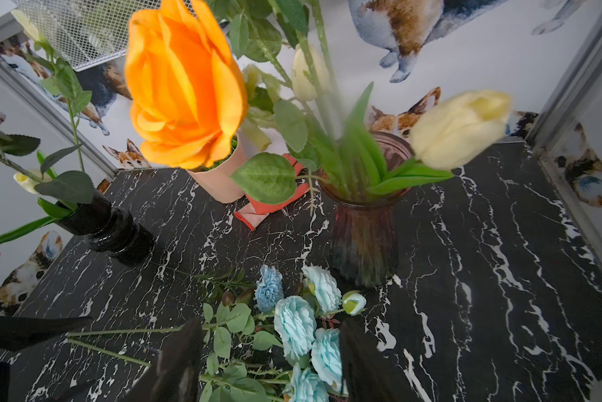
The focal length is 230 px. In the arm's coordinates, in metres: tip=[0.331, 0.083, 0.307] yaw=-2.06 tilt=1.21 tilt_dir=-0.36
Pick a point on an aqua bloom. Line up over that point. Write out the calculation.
Aqua bloom: at (295, 324)
Spot straight below the gripper: (337, 387)
Error right in the image ≈ -0.040 m
Error up in the image ≈ 0.059 m
Image right, in the arm's axes = (cos(yaw), sin(yaw)) = (cos(-2.06), sin(-2.06)) = (-0.470, -0.883)
Image up, in the arm's axes = (-sin(yaw), cos(yaw)) = (0.883, -0.470)
Move = error right · image right + error up · image up = -0.040 · (-0.470, -0.883) + 0.059 · (0.883, -0.470) = (0.071, 0.008) m
New position = tip + move = (0.331, 0.083) + (0.071, 0.008) = (0.402, 0.091) m
Distance to move = √(0.071² + 0.008²) = 0.071 m
Lined up before moving (within 0.02 m)? 0.071 ≥ 0.02, so no
